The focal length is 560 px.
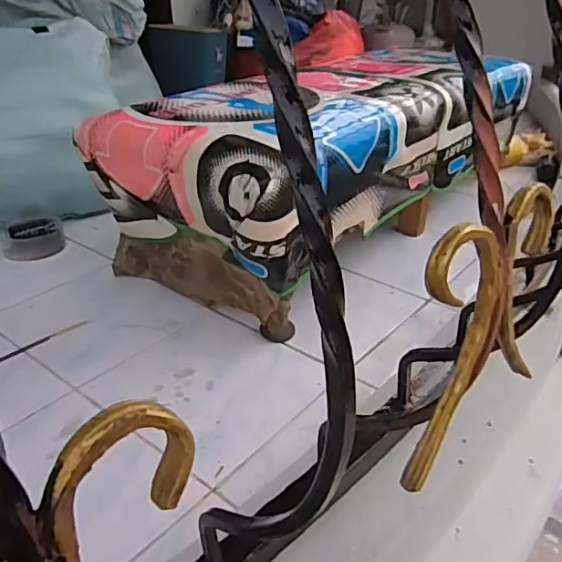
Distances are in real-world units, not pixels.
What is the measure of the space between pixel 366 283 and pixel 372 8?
1916 millimetres

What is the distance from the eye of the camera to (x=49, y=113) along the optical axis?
1333mm

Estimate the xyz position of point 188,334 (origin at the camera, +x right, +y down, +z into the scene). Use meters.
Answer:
(-0.170, 0.098, 1.031)

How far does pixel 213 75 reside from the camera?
2.051 m

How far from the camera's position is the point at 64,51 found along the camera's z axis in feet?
4.385

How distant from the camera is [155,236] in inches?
42.31

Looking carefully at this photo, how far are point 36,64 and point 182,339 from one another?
779 mm

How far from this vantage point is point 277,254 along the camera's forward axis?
0.853 meters

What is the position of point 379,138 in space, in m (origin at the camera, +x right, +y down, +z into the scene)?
(0.173, -0.252, 0.993)

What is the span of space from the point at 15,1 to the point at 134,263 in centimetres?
90.8

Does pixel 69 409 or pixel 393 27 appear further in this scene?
pixel 393 27

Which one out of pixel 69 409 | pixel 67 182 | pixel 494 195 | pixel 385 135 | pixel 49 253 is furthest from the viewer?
pixel 67 182

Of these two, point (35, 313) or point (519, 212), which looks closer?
point (519, 212)

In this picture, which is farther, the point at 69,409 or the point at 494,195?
the point at 69,409

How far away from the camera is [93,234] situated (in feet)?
4.578

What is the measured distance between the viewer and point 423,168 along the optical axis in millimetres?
1228

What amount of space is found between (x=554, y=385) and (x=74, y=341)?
80.9 cm

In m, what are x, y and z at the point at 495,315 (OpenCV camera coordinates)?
(0.125, 0.020, 0.327)

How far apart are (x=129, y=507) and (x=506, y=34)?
2.150m

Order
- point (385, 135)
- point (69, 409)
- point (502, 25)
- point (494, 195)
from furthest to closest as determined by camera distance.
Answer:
point (502, 25) > point (385, 135) > point (69, 409) > point (494, 195)

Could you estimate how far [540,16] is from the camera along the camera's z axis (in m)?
2.017

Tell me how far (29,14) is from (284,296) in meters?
1.191

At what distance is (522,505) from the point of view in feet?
2.340
